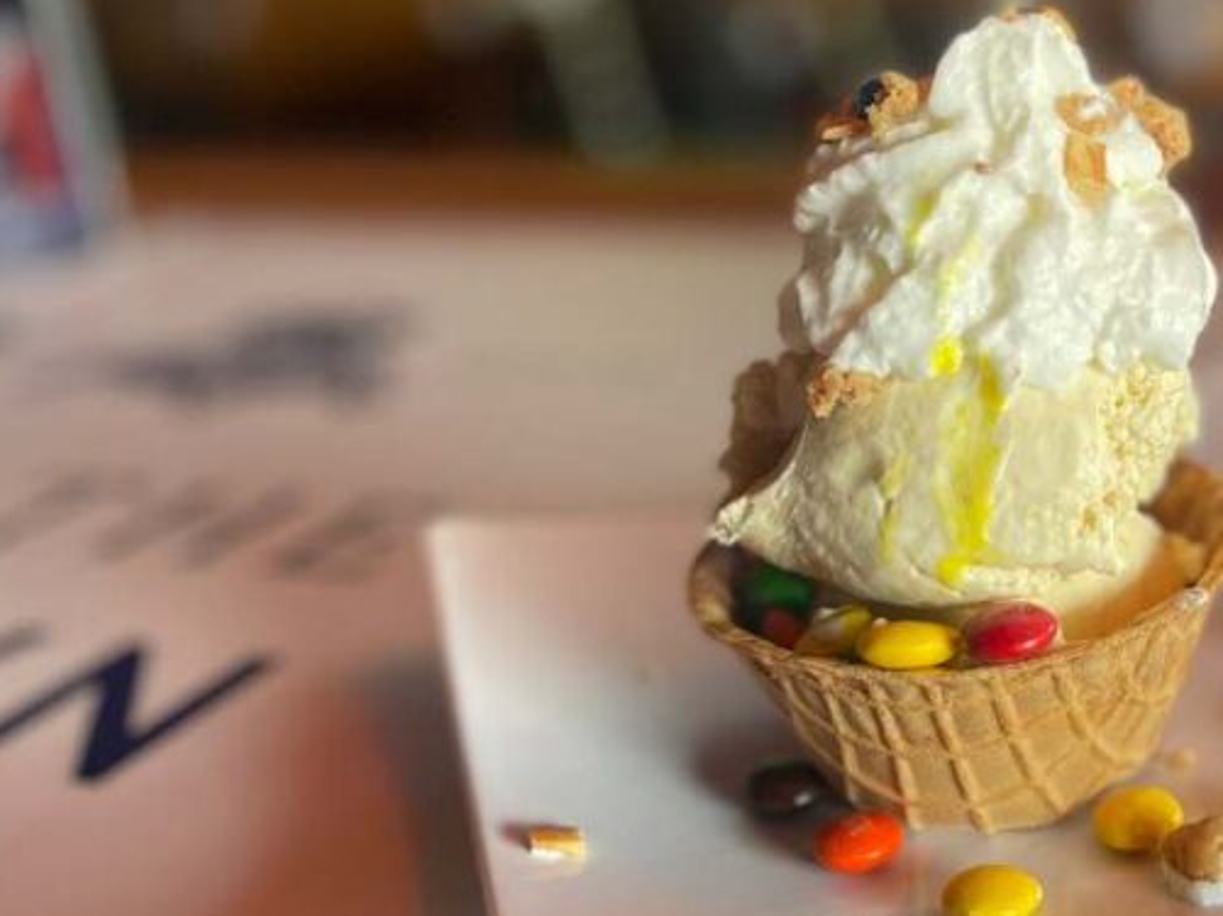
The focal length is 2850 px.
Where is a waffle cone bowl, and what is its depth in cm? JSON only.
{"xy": [997, 707], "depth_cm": 38.5}
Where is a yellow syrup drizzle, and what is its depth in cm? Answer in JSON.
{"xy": [970, 475], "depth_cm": 38.9}
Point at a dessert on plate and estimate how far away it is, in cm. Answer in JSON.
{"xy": [977, 438], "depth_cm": 38.9}
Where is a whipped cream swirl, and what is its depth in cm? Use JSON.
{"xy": [999, 228], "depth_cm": 39.2}
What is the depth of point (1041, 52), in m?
0.400
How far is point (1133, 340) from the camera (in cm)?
39.4
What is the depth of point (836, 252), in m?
0.397
